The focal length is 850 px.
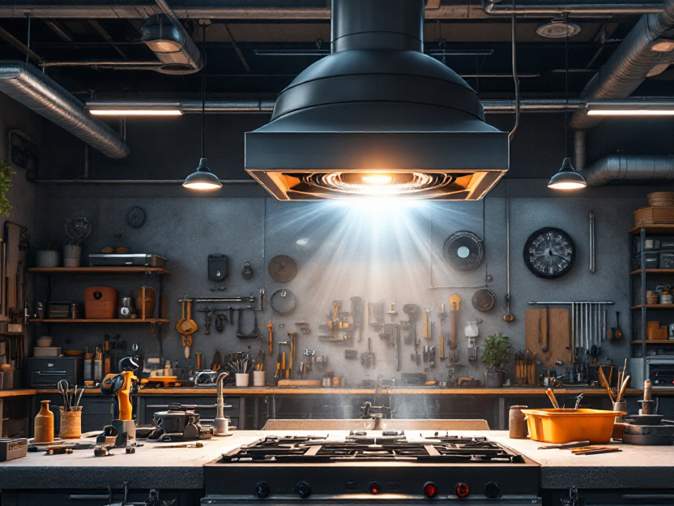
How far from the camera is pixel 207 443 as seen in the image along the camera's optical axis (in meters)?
3.96

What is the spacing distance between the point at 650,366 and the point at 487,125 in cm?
507

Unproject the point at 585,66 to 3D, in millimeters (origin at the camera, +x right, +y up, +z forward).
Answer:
(2429, 1828, 8204)

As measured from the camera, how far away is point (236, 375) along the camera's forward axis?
8.19 metres

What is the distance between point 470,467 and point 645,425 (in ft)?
3.50

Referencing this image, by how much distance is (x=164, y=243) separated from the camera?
8.88 meters

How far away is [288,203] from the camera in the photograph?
28.9ft

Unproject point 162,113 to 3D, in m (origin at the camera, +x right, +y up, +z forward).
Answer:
(-1.44, 1.16, 7.14)

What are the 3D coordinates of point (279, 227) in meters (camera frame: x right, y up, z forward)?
(-0.59, 0.26, 8.83)

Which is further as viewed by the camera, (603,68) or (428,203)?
(428,203)

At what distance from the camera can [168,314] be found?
345 inches

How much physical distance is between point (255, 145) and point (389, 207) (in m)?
5.56

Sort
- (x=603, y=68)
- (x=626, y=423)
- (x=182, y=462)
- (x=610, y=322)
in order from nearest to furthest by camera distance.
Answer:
1. (x=182, y=462)
2. (x=626, y=423)
3. (x=603, y=68)
4. (x=610, y=322)

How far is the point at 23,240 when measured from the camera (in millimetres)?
8489

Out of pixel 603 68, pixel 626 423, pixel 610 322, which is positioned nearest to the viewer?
pixel 626 423

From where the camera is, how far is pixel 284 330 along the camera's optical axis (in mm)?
8657

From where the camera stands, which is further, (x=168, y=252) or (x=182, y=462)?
(x=168, y=252)

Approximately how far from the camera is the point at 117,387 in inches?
155

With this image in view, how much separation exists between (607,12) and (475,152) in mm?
2889

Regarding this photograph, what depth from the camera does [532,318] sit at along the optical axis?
848 cm

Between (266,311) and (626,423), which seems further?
(266,311)

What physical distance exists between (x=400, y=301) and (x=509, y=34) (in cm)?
281

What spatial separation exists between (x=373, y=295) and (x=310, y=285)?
2.13ft
